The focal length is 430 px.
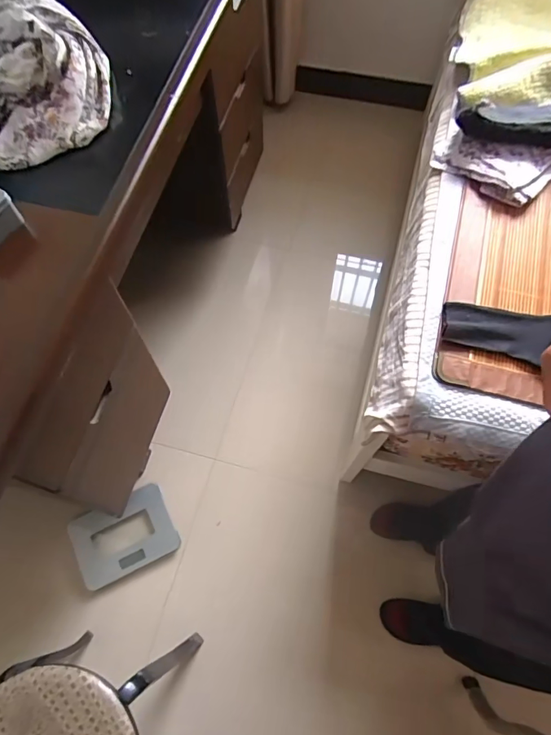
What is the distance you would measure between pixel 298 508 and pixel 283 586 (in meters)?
0.345

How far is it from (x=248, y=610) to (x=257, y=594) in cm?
6.8

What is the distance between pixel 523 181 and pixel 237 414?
190.0cm

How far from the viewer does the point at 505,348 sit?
847 mm

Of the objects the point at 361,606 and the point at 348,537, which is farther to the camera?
the point at 348,537

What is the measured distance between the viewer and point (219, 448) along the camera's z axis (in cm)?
242.6

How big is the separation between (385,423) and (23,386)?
64.1 centimetres

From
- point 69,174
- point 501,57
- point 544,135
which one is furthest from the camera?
point 501,57

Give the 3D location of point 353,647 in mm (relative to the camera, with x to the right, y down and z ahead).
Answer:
(275, 998, 1368)

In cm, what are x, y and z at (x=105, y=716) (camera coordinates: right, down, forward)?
(-26.8, 55.5, 58.8)

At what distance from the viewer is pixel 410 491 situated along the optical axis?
1.312 metres

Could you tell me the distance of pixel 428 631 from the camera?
976mm

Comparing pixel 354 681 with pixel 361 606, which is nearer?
pixel 354 681

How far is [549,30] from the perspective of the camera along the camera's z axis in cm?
131.0

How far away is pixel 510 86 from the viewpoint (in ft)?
3.872

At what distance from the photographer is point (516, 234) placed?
1.004 metres

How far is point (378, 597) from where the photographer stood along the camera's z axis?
1.493 m

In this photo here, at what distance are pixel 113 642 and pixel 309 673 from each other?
26.52 inches

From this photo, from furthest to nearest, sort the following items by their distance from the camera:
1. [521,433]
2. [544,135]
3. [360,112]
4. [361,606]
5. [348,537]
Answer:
1. [360,112]
2. [348,537]
3. [361,606]
4. [544,135]
5. [521,433]

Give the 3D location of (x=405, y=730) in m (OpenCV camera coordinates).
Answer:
(0.393, 1.104, 1.140)

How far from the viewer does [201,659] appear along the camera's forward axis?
1.284 m

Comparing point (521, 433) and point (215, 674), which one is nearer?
point (521, 433)

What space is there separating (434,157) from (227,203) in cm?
65.3
